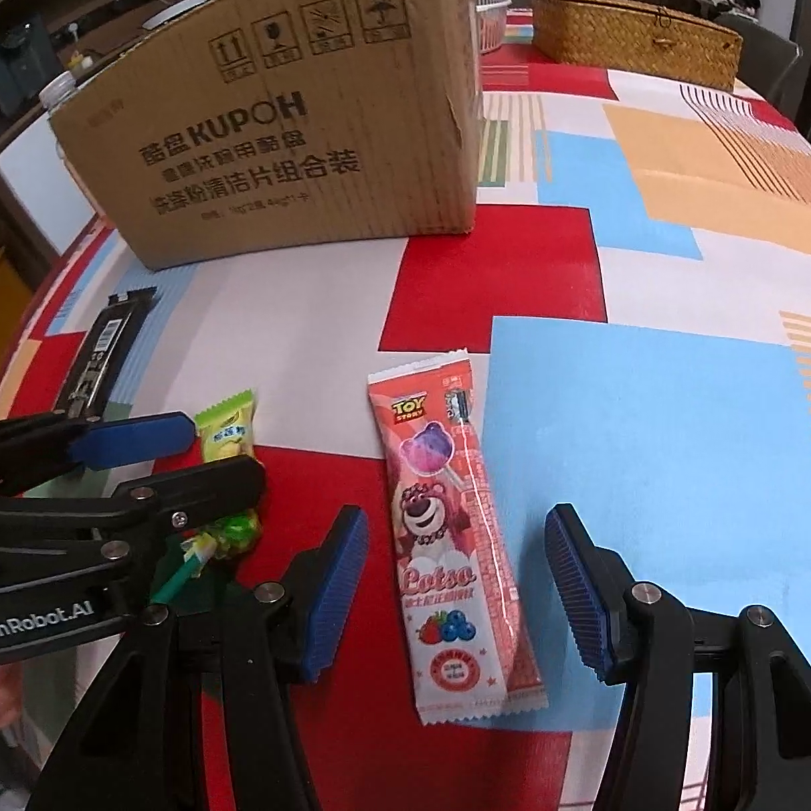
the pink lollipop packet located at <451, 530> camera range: 12.3 cm
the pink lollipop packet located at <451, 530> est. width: 3.3 cm
